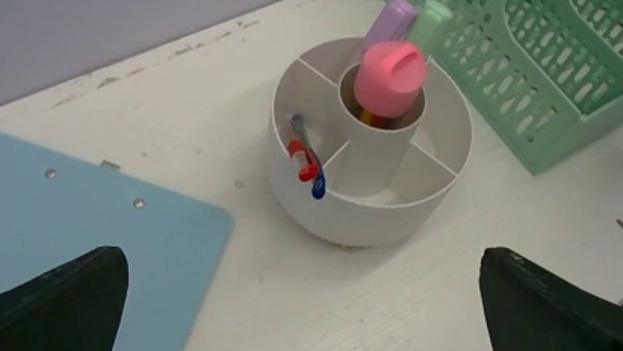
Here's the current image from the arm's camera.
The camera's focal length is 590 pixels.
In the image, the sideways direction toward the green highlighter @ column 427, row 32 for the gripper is right.
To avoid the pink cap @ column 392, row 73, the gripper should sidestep left.
